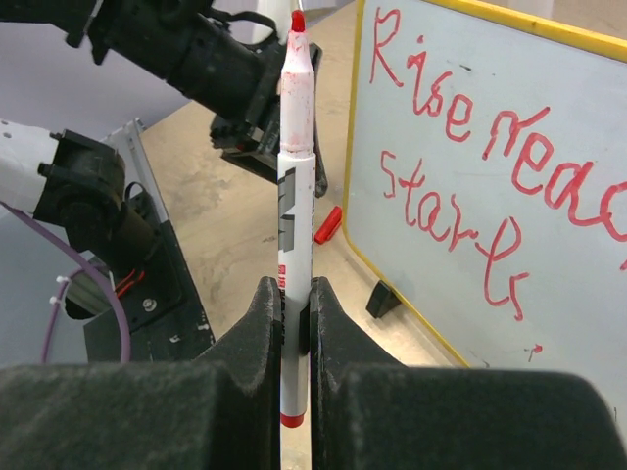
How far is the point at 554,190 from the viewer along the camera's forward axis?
19.2cm

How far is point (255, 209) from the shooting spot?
1.564 feet

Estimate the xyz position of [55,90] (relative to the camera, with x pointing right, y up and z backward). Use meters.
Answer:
(-0.373, 0.209, -0.601)

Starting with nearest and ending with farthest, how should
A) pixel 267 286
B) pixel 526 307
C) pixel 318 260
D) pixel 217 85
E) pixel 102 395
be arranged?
1. pixel 102 395
2. pixel 267 286
3. pixel 526 307
4. pixel 217 85
5. pixel 318 260

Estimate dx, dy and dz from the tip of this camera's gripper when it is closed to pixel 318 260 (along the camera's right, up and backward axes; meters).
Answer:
(0.011, 0.003, -0.259)

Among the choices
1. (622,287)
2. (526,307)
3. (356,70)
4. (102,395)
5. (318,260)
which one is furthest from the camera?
(318,260)

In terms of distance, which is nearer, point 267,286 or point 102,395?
point 102,395

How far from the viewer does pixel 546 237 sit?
7.99 inches

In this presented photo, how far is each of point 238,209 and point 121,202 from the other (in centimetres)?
12.6

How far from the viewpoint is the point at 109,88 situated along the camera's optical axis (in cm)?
63.1

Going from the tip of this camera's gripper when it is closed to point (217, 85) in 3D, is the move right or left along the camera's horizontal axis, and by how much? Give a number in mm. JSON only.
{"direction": "left", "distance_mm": 66}

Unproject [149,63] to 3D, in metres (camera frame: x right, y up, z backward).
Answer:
(-0.117, 0.123, -0.300)

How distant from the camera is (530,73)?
18.5 centimetres

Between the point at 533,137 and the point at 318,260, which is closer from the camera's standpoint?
the point at 533,137

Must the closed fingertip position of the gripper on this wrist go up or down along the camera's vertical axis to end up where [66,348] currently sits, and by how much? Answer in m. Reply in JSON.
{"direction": "down", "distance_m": 0.091}

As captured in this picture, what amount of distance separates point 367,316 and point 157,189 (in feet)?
1.14

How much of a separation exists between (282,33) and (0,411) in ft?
1.18

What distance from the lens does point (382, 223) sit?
0.32m

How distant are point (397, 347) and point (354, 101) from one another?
0.19m

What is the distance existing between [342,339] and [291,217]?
3.6 cm

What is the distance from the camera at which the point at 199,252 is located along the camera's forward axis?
46.7 centimetres

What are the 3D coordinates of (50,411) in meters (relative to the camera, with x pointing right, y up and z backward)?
(-0.020, -0.013, -0.031)

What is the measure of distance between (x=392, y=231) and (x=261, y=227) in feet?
0.60

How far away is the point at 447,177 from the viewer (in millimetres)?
248

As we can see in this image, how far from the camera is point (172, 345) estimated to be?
0.40 m

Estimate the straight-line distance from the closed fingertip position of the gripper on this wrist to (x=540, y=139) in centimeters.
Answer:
13.4

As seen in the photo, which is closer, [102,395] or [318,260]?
[102,395]
